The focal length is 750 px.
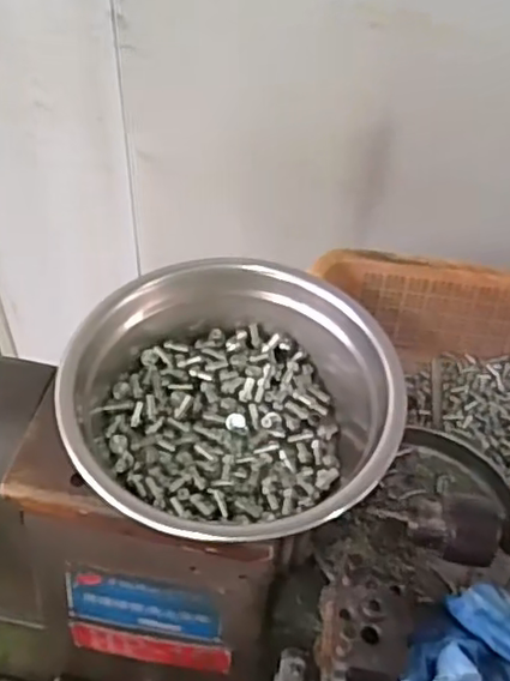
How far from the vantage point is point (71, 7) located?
0.695 m

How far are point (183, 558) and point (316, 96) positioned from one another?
1.529 ft

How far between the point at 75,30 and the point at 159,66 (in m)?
0.087

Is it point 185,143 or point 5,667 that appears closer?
point 5,667

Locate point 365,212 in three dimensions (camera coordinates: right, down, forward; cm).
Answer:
(12.5, -14.5, 85.0)

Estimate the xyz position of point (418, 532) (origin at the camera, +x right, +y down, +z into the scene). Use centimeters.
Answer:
(9.6, 11.4, 45.2)

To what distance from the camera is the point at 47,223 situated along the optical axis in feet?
3.020

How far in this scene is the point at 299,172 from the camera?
77.0 cm

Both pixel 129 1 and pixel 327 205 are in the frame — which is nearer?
pixel 129 1

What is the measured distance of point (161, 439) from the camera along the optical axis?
406 mm

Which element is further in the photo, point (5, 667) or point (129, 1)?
point (129, 1)

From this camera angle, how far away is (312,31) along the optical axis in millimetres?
675

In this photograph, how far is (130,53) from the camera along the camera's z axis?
2.369 feet

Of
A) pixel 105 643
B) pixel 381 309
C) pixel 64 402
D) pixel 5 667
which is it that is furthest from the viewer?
pixel 381 309

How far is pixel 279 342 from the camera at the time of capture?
0.447 meters

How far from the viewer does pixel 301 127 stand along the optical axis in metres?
0.740

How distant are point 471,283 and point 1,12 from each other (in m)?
0.524

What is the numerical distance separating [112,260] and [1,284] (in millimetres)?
182

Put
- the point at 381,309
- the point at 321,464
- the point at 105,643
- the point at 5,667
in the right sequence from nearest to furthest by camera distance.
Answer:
the point at 321,464 → the point at 105,643 → the point at 5,667 → the point at 381,309

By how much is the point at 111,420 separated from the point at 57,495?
0.049m

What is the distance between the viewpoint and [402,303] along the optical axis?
2.502 ft

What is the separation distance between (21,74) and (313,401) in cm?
52.7

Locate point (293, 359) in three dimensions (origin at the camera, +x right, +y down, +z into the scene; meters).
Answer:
(0.023, 0.011, 0.446)
